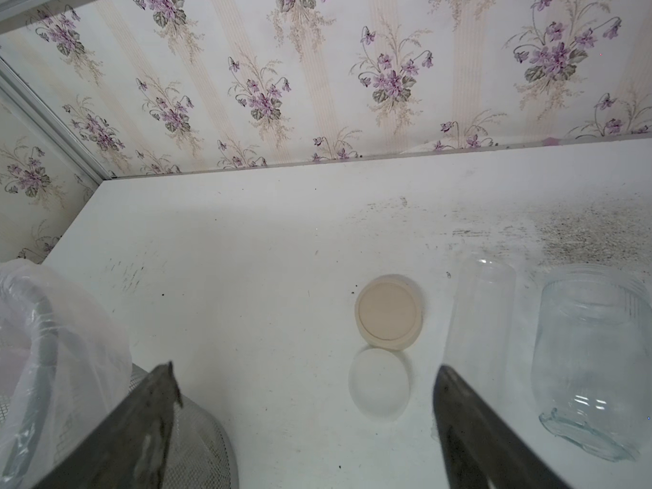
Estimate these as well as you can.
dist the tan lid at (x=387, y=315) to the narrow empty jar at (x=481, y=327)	10 cm.
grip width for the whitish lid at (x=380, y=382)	7 cm.
